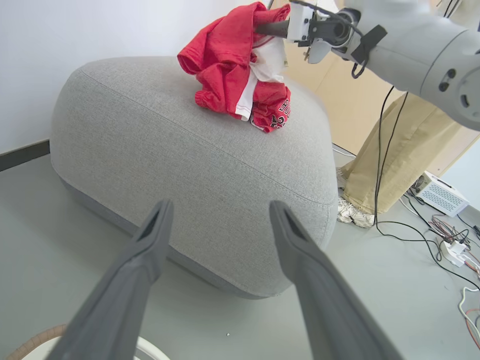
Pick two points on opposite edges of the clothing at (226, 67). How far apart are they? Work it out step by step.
Real span ≈ 16.6 cm
Endpoints: (181, 67), (281, 67)
Apparent span = 281 - 181 = 100 px
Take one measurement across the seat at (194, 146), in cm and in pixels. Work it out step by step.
Real span ≈ 54.7 cm
Endpoints: (73, 72), (332, 232)
Apparent span = √((332 - 73)² + (232 - 72)²) = 304 px
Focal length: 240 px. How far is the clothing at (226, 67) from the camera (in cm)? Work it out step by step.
Distance = focal length × real span / apparent span = 240 × 16.6 / 100 = 39.8 cm
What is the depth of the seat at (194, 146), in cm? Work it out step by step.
Distance = focal length × real span / apparent span = 240 × 54.7 / 304 = 43.2 cm
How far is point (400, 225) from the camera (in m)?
1.36
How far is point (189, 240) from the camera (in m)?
0.47
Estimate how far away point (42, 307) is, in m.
0.43
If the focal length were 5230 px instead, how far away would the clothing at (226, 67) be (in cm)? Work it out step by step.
Distance = focal length × real span / apparent span = 5230 × 16.6 / 100 = 868.2 cm
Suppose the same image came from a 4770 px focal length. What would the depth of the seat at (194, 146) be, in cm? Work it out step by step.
Distance = focal length × real span / apparent span = 4770 × 54.7 / 304 = 858.3 cm
